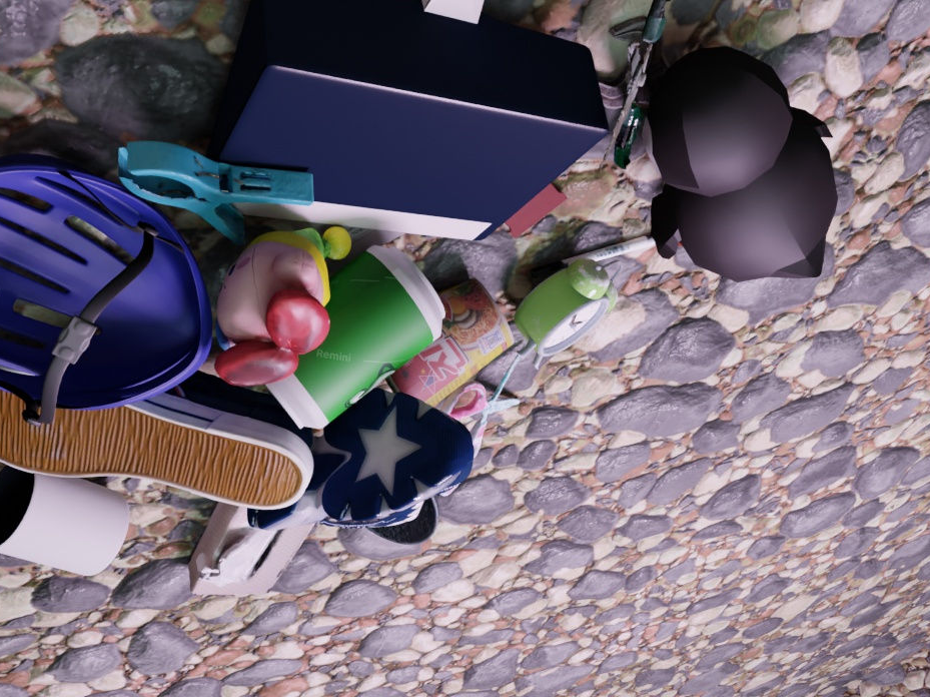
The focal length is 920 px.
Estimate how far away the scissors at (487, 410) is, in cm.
88.6
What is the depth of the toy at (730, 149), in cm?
68.5
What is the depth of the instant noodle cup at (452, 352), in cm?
78.9
